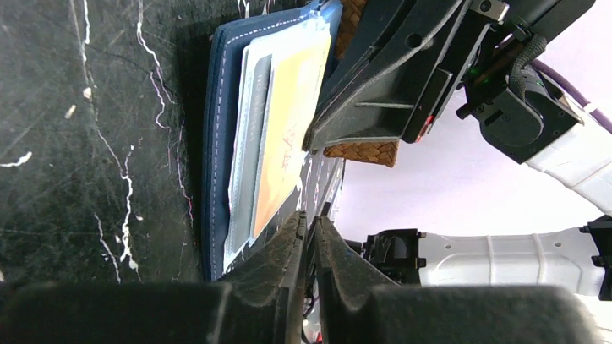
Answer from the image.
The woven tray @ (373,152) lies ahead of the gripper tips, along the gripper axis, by 0.192 metres.
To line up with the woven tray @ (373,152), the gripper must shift right.
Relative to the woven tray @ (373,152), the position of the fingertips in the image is lower.
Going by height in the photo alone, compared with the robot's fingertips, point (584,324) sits lower.
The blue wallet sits 0.076 metres from the gripper's fingertips.
